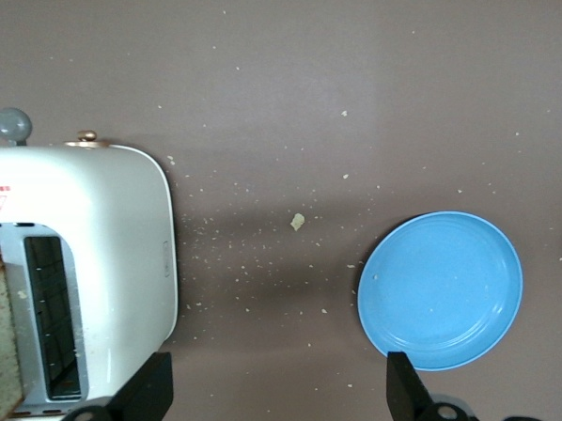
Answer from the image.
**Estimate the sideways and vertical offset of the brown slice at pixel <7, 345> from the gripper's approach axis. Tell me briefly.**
The gripper should go 20.2cm left and 3.5cm down.

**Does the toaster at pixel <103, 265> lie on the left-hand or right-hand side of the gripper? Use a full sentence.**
The side of the gripper that the toaster at pixel <103, 265> is on is the left.

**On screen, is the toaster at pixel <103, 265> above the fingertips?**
Yes.

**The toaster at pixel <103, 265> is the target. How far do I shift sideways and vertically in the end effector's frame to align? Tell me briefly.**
Move 13.4cm left and 2.2cm up.

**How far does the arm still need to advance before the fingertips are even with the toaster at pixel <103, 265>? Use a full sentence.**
In the gripper's forward direction, the gap from the tips to the toaster at pixel <103, 265> measures 9.8cm.

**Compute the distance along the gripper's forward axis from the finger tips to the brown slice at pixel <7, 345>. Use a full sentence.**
The brown slice at pixel <7, 345> lies ahead of the gripper tips, along the gripper axis, by 9.2cm.

